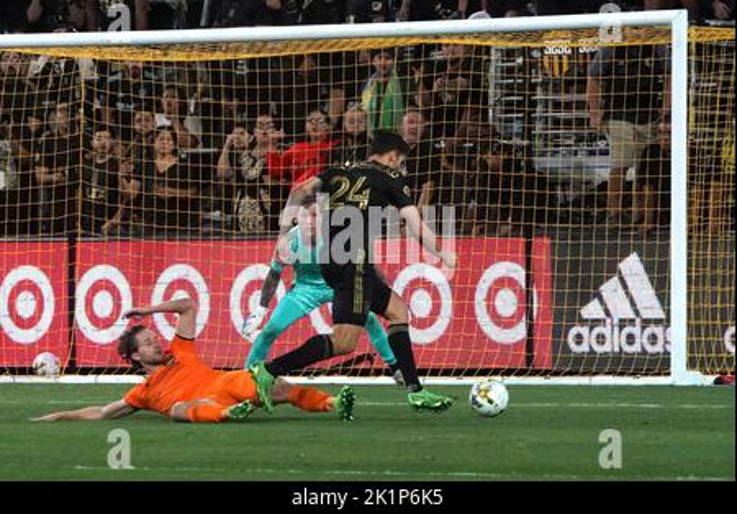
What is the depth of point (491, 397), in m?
13.156
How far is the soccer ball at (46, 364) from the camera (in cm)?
1792.2
